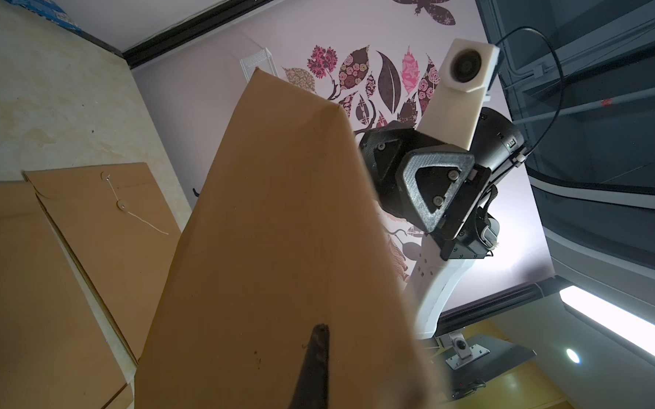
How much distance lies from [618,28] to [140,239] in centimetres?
276.8

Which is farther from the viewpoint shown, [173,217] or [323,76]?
[323,76]

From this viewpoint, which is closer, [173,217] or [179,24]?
[173,217]

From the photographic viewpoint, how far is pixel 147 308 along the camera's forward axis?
45.0 centimetres

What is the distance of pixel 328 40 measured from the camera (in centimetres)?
68.6

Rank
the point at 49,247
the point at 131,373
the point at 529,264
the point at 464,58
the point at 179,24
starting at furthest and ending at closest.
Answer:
the point at 529,264 → the point at 179,24 → the point at 131,373 → the point at 49,247 → the point at 464,58

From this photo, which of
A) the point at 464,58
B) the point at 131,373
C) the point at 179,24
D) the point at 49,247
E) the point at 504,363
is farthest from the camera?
the point at 179,24

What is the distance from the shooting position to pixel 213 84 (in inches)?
27.57

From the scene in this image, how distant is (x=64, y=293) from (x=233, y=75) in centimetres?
58.9

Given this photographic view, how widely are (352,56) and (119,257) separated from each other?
698 millimetres

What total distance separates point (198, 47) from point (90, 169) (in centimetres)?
44.1

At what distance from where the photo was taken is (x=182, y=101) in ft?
2.327

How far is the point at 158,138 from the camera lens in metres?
0.652

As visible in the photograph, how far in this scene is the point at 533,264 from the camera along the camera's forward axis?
749mm

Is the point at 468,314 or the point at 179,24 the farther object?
the point at 468,314

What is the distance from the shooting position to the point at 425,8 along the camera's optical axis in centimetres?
66.9

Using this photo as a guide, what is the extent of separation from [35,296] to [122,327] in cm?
12.1

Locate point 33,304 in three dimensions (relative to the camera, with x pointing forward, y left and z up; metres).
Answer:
(0.306, 0.364, -0.116)

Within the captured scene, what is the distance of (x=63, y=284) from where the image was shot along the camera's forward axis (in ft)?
1.121

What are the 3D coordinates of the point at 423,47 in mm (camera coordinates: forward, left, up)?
(681, -266, 410)

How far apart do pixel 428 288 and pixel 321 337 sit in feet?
1.064

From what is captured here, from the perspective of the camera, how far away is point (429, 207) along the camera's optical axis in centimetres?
18.3

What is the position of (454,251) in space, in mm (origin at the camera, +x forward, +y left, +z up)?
(313, -160, -55)
